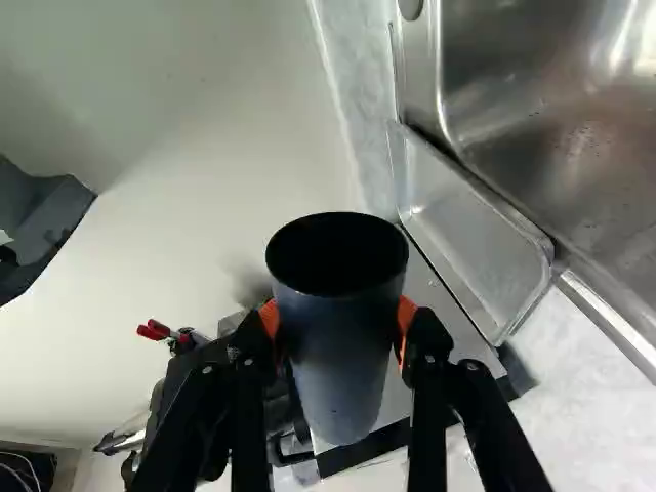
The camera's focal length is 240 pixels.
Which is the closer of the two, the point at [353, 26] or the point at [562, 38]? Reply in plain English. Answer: The point at [562, 38] is closer to the camera.
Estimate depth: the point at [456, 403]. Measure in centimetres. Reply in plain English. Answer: It's 11.3 cm away.
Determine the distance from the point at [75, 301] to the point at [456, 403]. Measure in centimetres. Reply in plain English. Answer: Just about 77.9 cm.
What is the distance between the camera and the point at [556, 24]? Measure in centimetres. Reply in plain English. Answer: Around 25.1 cm.
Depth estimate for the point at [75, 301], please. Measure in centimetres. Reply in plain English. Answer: Around 54.4 cm.
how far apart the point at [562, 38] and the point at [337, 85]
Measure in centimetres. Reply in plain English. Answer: Approximately 27.6 cm.
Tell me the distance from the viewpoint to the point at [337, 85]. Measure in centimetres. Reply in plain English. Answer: Somewhere near 37.2 cm.
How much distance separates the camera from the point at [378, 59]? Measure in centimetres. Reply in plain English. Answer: It's about 35.7 cm away.
